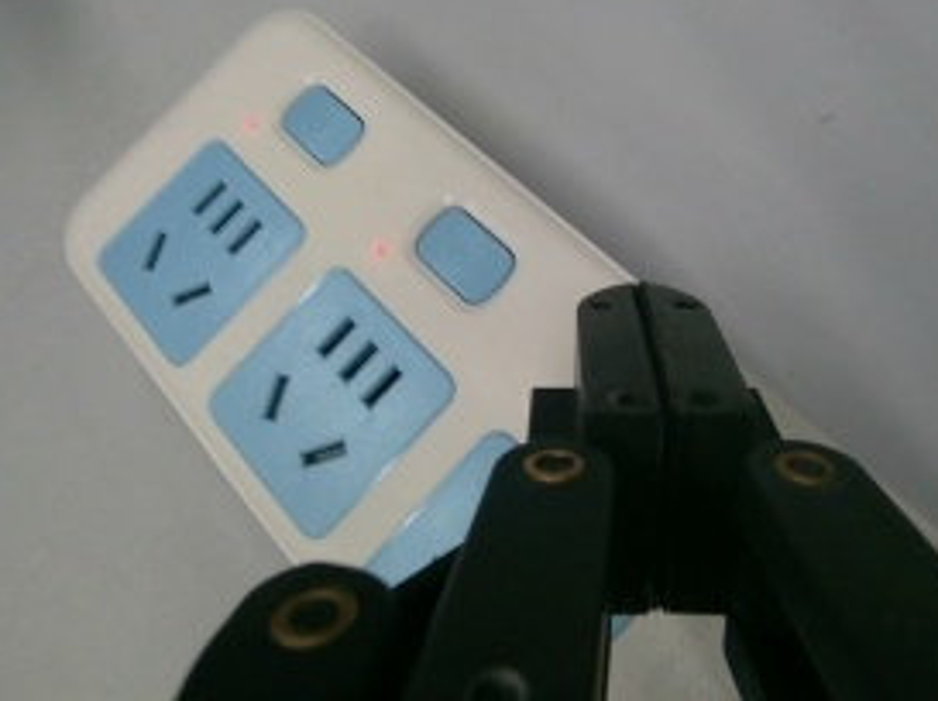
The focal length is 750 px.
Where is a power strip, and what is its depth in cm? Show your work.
Location: (331, 273)
Edge pixels: (206, 449), (461, 138)
Apparent size = √((461 - 206)² + (449 - 138)²) = 402 px
True size ≈ 7.0 cm
Depth = focal length · true size / apparent size = 750 · 7.0 / 402 = 13.1 cm
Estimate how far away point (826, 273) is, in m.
0.14
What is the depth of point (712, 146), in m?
0.15
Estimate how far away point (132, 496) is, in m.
0.16
